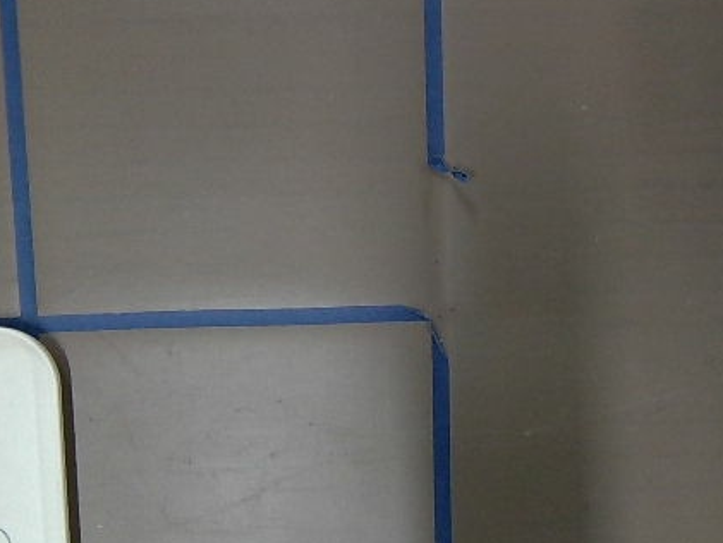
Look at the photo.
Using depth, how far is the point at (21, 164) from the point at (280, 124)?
15.1 centimeters
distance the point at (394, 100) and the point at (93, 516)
30.6 centimeters
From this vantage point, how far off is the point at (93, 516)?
48.4 centimeters
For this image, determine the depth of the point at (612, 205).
45.8 centimeters
